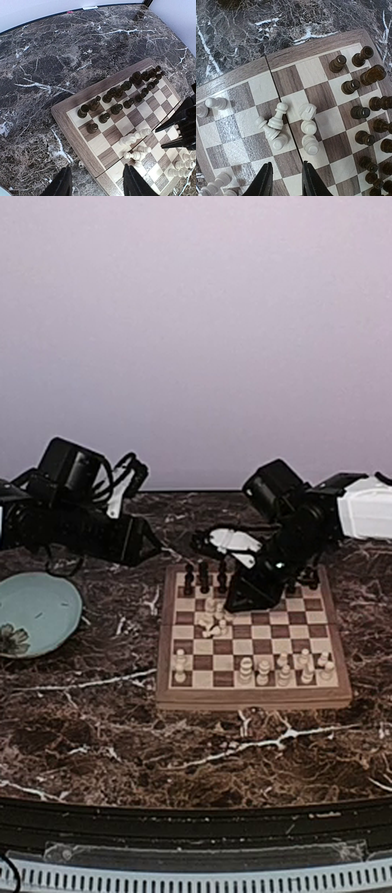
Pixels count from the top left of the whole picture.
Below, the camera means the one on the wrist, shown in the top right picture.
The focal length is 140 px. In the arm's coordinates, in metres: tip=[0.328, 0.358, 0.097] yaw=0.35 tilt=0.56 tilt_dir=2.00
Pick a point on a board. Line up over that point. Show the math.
Board: at (319, 43)
Going straight down, the gripper lands at: (290, 150)
Offset right in the image ~ 0.037 m
Offset up in the image ~ 0.126 m
Image right, in the arm's axes = (cos(yaw), sin(yaw)) = (cos(0.35), sin(0.35)) = (0.939, 0.343)
Image up, in the arm's axes = (-sin(yaw), cos(yaw)) = (-0.343, 0.939)
Move = offset right * image right + offset up * image up = 0.037 * (0.939, 0.343) + 0.126 * (-0.343, 0.939) = (-0.008, 0.131) m
Target = tip + move = (0.328, 0.358) + (-0.008, 0.131) = (0.320, 0.489) m
Length of the move = sqrt((-0.008)**2 + 0.131**2) = 0.131 m
Lined up before the move (within 0.02 m)? 0.131 >= 0.02, so no
